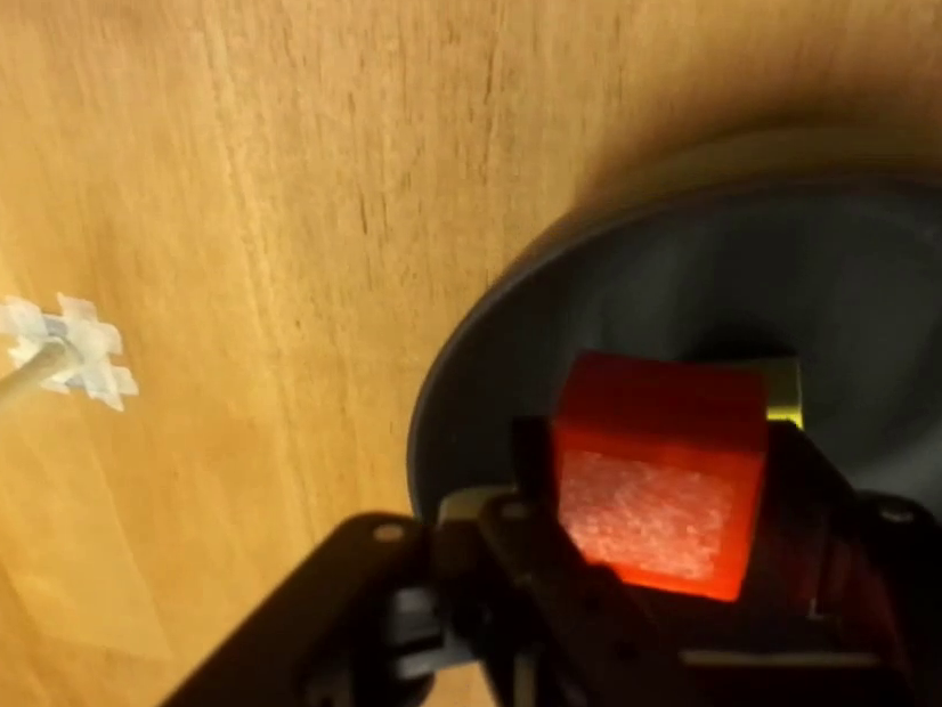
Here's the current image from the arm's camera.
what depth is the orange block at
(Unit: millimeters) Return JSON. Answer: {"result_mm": 143}
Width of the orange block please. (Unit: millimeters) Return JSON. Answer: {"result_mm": 35}
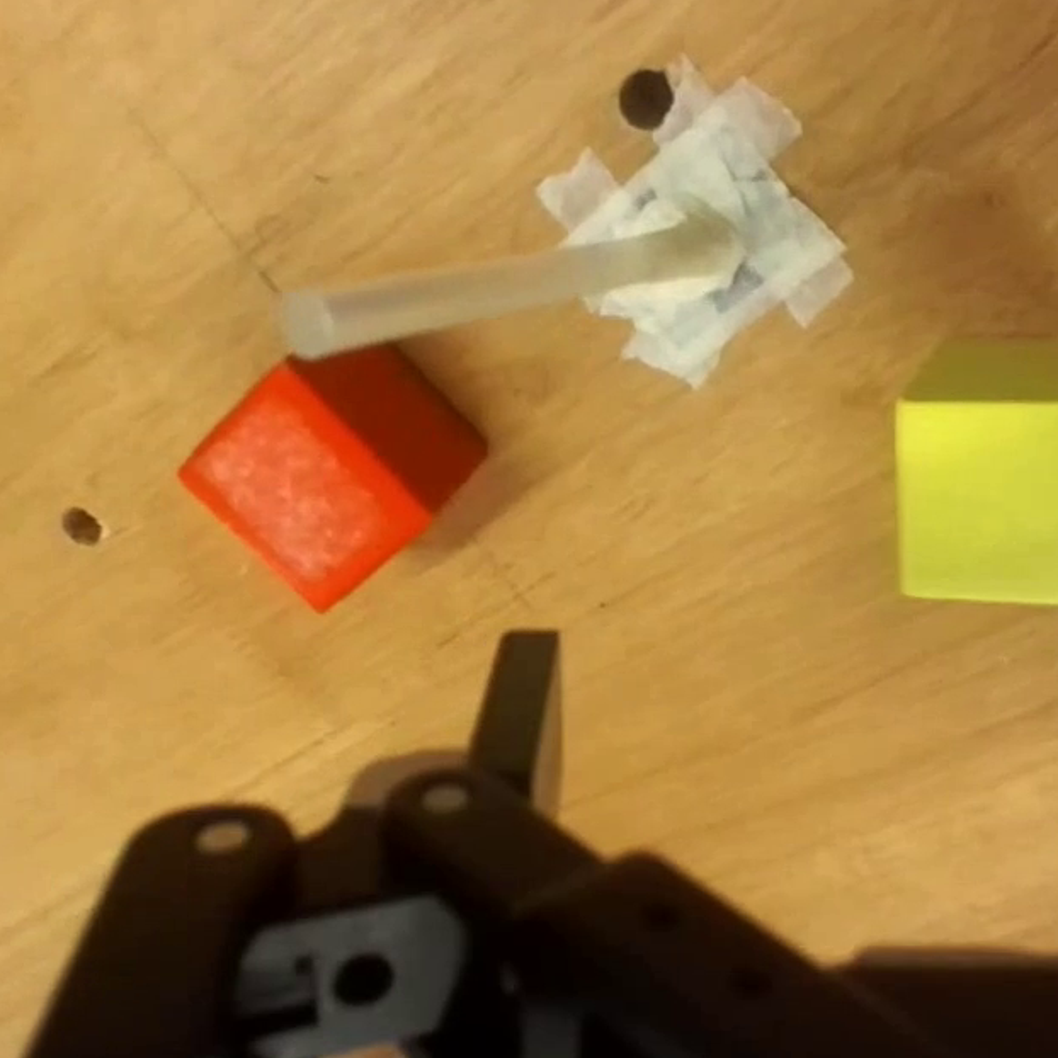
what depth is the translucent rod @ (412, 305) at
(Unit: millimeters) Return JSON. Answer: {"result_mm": 138}
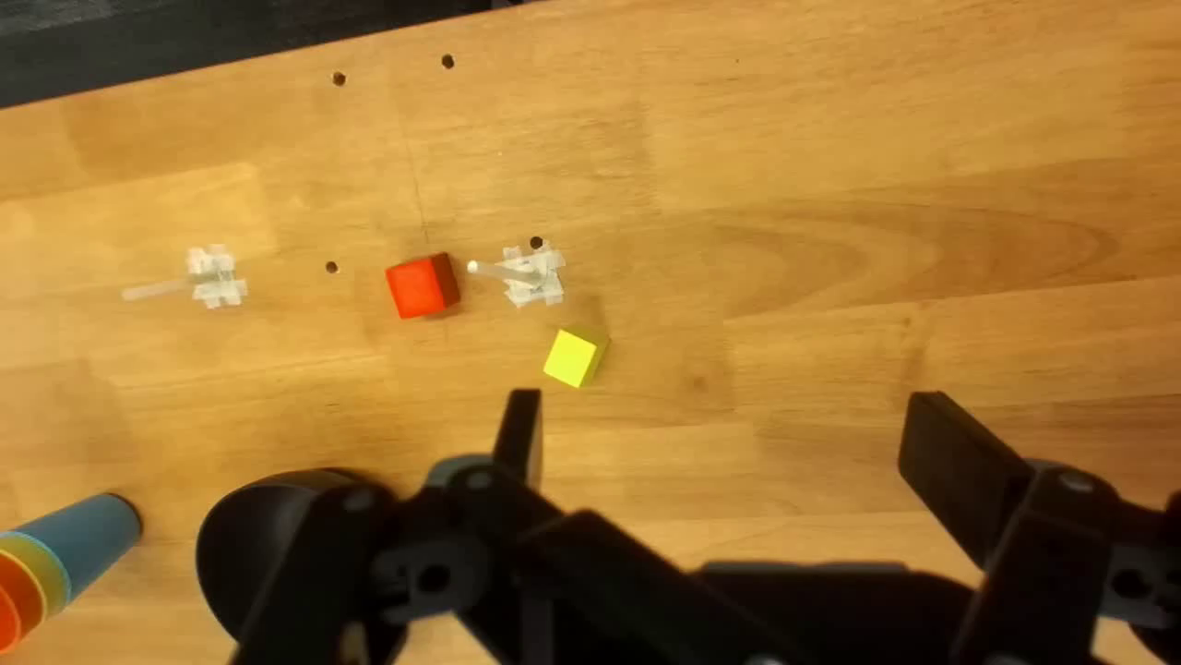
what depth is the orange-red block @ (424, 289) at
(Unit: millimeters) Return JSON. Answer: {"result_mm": 468}
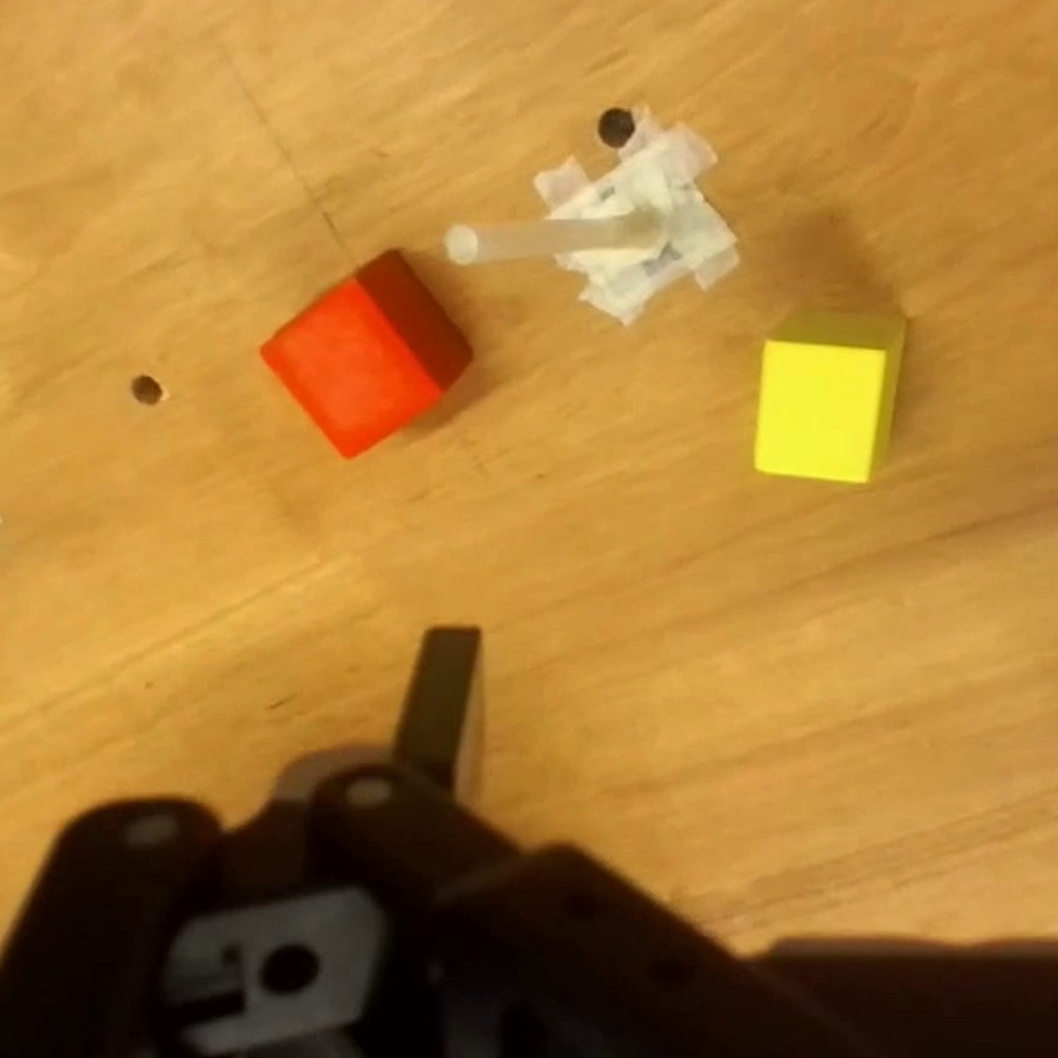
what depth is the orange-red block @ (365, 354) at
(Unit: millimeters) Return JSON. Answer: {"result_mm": 309}
